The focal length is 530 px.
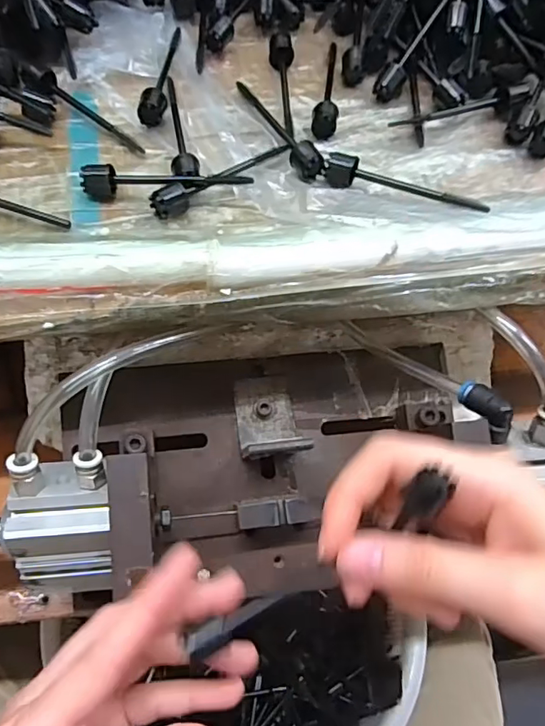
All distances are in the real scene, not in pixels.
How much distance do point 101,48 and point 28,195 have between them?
0.374 feet

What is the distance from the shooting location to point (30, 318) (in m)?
0.24

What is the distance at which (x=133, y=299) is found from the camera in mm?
249

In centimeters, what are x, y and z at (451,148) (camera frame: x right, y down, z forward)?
(10.1, -12.0, 32.8)

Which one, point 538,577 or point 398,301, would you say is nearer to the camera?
point 538,577

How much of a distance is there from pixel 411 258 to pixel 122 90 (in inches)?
7.84

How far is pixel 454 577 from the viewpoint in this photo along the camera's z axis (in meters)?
0.17

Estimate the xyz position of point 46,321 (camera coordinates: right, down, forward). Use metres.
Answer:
(-0.107, -0.018, 0.243)

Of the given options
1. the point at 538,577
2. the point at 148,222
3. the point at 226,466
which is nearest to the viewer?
the point at 538,577

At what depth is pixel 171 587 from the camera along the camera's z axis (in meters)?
0.18

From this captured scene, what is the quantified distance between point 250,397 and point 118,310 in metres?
0.11

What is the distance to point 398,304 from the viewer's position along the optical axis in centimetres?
28.2

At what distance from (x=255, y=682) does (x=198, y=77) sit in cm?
47.4

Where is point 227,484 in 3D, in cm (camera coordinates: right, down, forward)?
(-2.9, 7.7, 31.6)

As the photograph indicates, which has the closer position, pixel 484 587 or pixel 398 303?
pixel 484 587

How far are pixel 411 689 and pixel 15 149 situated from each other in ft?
1.71

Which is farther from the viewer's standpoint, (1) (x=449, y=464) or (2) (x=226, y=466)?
(2) (x=226, y=466)

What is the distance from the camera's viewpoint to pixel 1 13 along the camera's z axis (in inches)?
12.58

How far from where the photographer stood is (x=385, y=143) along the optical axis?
12.96 inches

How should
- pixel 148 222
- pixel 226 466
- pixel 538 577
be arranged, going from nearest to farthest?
pixel 538 577
pixel 148 222
pixel 226 466

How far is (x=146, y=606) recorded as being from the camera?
173 millimetres

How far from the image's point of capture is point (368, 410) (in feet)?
1.12

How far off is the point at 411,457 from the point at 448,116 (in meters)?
0.24
